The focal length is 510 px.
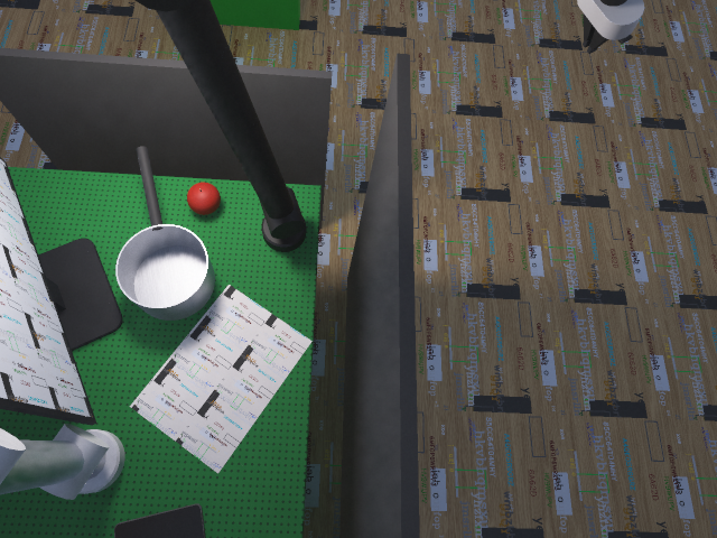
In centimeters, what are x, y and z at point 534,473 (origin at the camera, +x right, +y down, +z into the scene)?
(53.6, 62.6, 158.0)

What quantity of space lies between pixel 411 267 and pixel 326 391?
1.030m

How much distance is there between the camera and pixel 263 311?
1033mm

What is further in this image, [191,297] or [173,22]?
[191,297]

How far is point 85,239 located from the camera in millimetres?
1040

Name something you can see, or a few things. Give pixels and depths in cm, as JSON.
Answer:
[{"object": "pot", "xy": [164, 262], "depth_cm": 104.5}]

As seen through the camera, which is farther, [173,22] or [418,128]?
[418,128]

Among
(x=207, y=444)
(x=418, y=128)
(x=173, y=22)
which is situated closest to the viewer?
(x=173, y=22)

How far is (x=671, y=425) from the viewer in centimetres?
167.6

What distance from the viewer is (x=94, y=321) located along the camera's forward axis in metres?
0.982

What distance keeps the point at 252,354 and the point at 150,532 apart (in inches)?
13.72

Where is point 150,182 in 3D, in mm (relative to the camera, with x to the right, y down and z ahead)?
(-411, -171, 991)

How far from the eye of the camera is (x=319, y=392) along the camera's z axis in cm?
160.2

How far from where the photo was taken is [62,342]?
0.852 m

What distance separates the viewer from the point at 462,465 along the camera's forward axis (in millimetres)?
1567

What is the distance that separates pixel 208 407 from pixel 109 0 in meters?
1.932

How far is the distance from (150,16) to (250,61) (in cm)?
47.0

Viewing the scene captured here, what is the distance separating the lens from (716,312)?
183.7 centimetres
